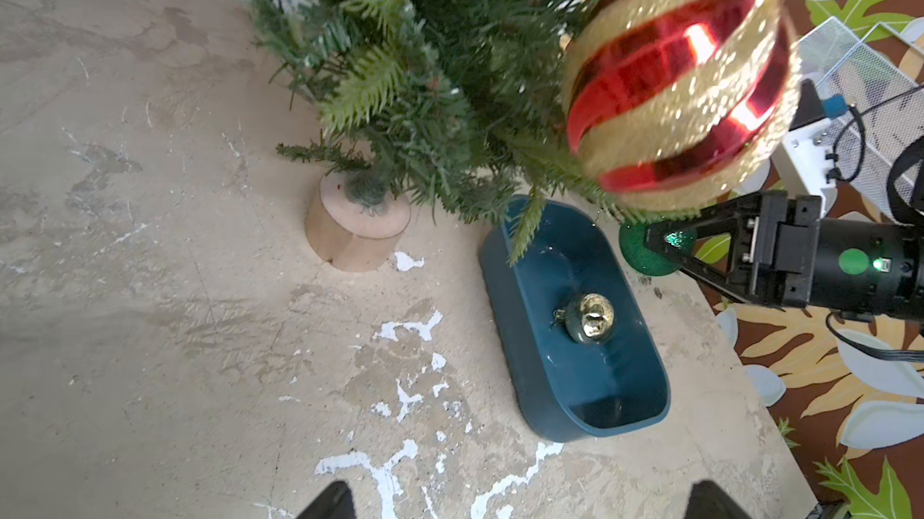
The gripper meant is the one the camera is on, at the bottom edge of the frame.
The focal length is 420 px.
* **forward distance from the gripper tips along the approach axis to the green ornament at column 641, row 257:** 232 millimeters
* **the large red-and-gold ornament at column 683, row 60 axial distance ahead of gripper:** 67 millimeters
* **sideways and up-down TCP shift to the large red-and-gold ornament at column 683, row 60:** right by 45 millimeters; up by 83 millimeters
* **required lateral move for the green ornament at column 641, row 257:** right
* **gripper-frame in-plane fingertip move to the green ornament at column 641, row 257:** right by 91 millimeters; down by 53 millimeters
